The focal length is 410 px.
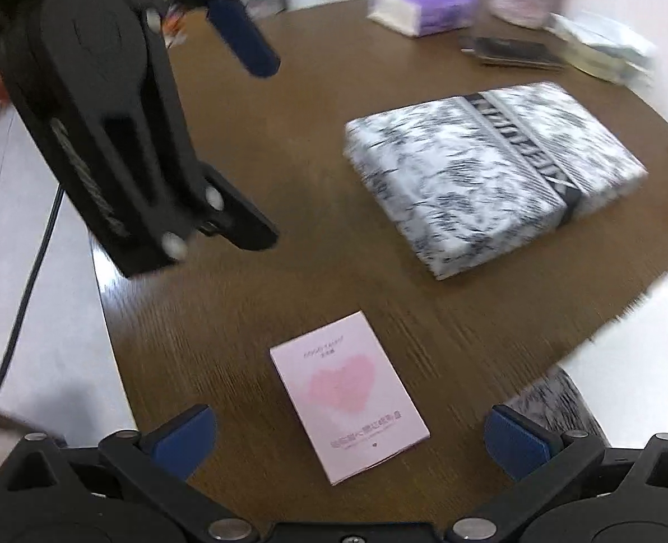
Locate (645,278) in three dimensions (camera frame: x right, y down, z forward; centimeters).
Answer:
(29.9, -0.2, 31.7)

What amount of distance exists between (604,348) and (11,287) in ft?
5.98

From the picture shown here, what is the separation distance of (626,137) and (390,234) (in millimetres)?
394

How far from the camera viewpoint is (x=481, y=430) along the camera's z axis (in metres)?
0.25

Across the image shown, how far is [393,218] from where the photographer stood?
1.109 ft

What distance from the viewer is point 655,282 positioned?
12.38 inches

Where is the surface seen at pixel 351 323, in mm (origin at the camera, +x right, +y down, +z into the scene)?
(12, 36, 287)

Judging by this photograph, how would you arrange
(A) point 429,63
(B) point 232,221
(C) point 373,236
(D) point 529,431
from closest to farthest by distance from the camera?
(D) point 529,431
(B) point 232,221
(C) point 373,236
(A) point 429,63

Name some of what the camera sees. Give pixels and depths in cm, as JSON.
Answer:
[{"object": "pink heart-printed card box", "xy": [352, 395], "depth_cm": 25.1}]

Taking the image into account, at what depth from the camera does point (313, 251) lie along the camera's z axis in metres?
0.33

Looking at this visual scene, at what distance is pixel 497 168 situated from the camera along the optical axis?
1.077 ft

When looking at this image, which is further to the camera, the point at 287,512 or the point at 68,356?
the point at 68,356

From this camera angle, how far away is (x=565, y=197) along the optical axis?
315mm

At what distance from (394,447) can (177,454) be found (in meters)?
0.18

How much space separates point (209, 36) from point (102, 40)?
583 mm

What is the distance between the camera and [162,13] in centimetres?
10.2

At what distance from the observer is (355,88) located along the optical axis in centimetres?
45.5

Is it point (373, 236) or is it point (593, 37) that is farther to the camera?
point (593, 37)
